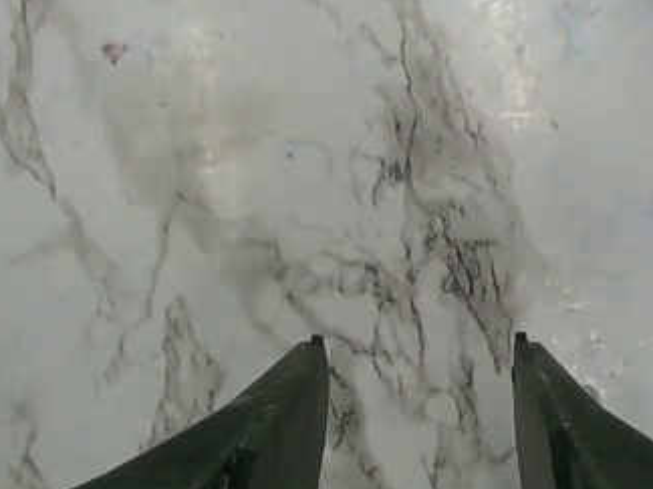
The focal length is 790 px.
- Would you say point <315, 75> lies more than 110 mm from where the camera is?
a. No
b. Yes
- b
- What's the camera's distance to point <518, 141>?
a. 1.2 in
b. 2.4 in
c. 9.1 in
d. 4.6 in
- c
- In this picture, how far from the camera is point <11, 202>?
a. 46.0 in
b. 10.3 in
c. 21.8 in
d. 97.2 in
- b
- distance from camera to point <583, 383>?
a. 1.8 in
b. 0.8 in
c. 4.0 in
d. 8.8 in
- d
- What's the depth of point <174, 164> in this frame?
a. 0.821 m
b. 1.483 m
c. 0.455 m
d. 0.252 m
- d
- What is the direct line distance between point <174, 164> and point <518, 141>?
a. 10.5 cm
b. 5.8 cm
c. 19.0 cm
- a
